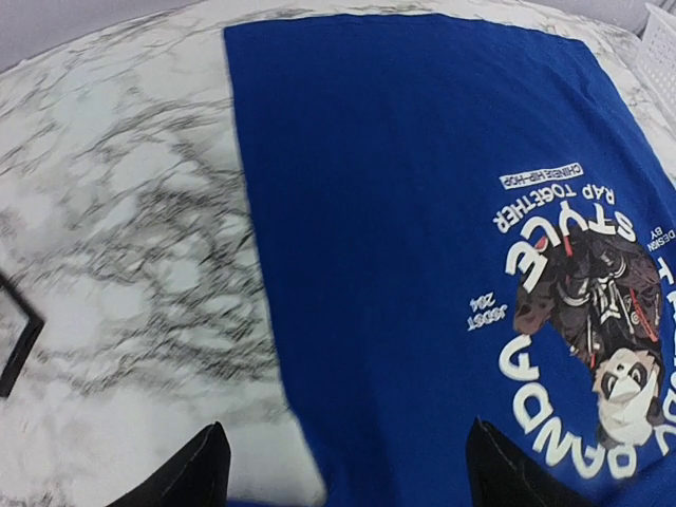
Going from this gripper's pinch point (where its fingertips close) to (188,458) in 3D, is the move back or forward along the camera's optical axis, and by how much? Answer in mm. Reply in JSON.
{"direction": "back", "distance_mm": 23}

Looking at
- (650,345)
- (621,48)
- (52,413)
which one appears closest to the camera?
(52,413)

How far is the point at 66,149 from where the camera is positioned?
0.230 m

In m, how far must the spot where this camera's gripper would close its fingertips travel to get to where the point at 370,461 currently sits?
0.095

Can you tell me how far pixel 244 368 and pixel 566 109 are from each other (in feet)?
1.216

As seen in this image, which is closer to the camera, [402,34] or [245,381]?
[245,381]

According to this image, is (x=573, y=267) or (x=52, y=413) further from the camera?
(x=573, y=267)

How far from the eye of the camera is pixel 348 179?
0.234 metres

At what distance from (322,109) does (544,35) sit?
35.3cm

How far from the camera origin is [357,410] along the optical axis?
0.594 feet

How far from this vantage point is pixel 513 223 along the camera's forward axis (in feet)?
0.768

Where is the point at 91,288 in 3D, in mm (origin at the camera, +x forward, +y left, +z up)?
(192, 165, -18)

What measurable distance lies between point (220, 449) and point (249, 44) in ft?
1.072

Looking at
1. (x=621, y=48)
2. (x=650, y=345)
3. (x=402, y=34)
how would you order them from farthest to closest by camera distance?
(x=621, y=48) → (x=402, y=34) → (x=650, y=345)

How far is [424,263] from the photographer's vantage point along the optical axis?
21.6cm

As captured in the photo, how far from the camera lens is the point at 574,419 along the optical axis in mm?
185

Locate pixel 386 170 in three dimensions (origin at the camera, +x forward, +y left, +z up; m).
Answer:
(0.239, -0.029, 0.062)

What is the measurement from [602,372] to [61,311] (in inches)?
14.72

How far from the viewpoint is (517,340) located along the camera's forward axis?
203mm

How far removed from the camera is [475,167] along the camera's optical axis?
249 mm

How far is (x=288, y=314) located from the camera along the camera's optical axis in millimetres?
198

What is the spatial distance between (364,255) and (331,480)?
5.17 inches

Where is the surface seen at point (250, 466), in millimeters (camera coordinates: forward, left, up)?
(167, 51, -111)

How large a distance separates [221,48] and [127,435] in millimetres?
325

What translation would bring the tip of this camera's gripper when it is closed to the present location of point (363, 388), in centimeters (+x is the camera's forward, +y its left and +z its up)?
(9.3, -1.0, -1.6)

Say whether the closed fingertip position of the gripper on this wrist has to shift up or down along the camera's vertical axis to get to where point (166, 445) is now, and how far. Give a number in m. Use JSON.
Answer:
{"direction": "down", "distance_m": 0.051}
